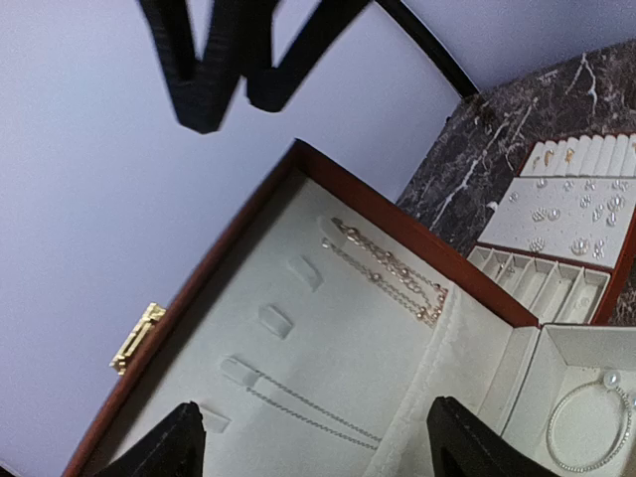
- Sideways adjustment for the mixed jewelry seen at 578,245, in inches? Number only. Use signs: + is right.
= +8
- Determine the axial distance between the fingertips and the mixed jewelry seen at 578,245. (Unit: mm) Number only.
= 122
